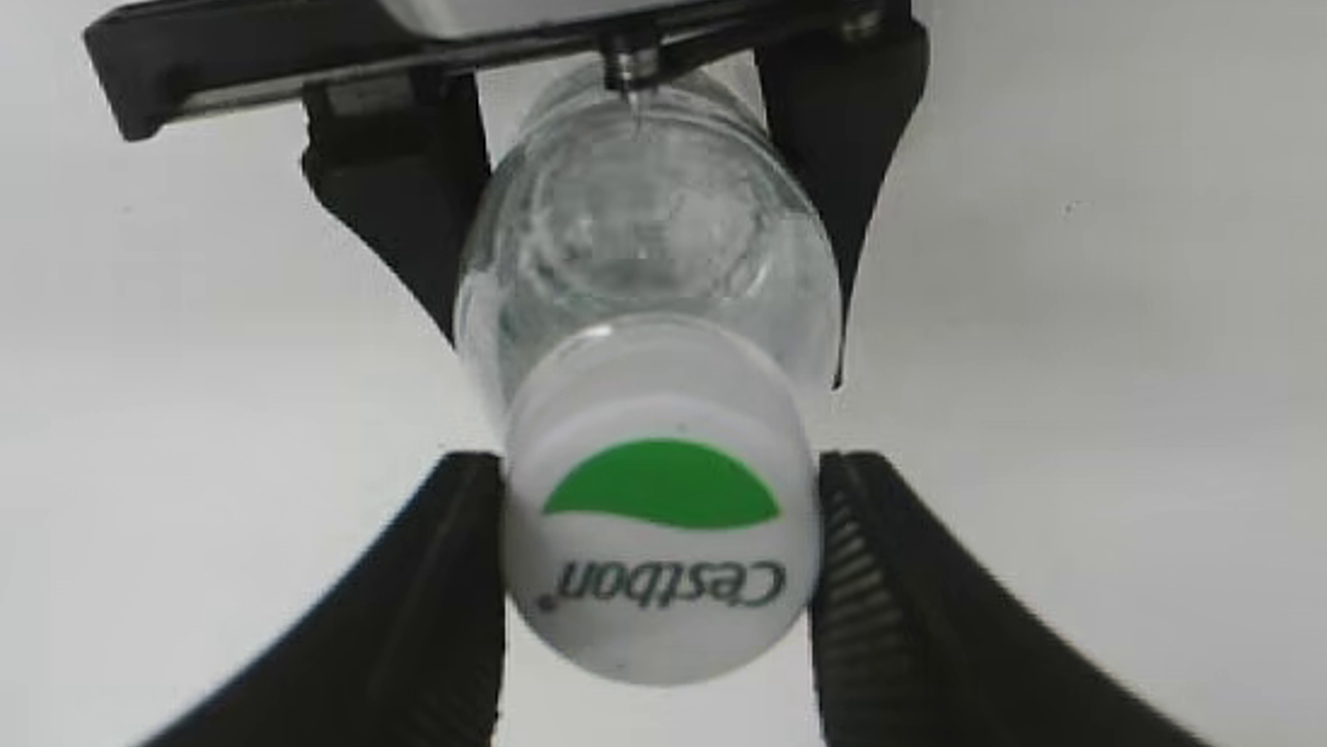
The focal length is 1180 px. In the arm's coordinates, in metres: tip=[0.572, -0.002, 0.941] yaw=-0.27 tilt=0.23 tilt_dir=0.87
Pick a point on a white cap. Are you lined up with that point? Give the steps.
White cap: at (658, 545)
Going straight down, the gripper lands at: (663, 541)
Gap right in the picture ≈ -0.001 m
Gap up in the picture ≈ 0.004 m
Picture right, in the arm's axes = (cos(yaw), sin(yaw)) = (cos(-0.27), sin(-0.27)) = (0.964, -0.267)
Picture up, in the arm's axes = (-sin(yaw), cos(yaw)) = (0.267, 0.964)
Move = gap right × picture right + gap up × picture up = -0.001 × (0.964, -0.267) + 0.004 × (0.267, 0.964) = (0.000, 0.004) m
Target = tip + move = (0.572, -0.002) + (0.000, 0.004) = (0.572, 0.002) m
Length of the move = √(0.000² + 0.004²) = 0.004 m
Lined up (within 0.02 m)? 0.004 < 0.02, so yes
